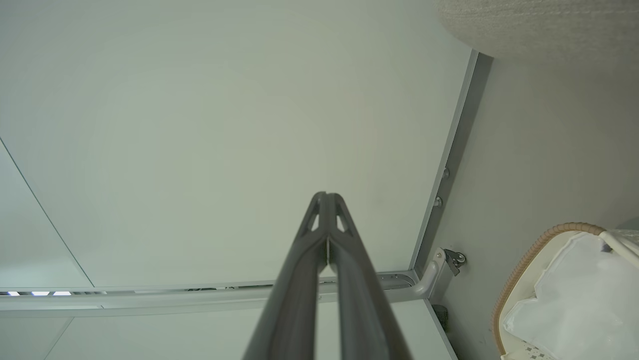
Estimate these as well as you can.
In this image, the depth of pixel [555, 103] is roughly 447mm.
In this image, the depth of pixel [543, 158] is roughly 477mm.
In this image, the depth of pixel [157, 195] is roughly 690mm.
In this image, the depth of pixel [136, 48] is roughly 509mm.
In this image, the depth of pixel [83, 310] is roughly 735mm.
